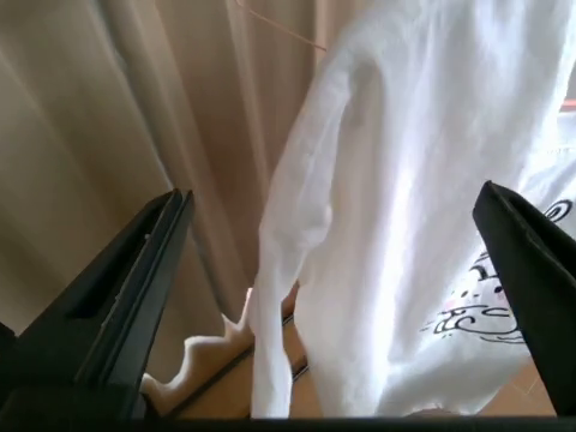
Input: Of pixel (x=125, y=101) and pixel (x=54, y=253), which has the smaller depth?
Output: pixel (x=125, y=101)
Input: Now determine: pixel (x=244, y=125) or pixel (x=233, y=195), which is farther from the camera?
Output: pixel (x=233, y=195)
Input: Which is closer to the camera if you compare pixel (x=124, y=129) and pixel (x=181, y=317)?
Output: pixel (x=124, y=129)
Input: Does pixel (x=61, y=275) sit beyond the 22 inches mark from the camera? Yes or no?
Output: yes
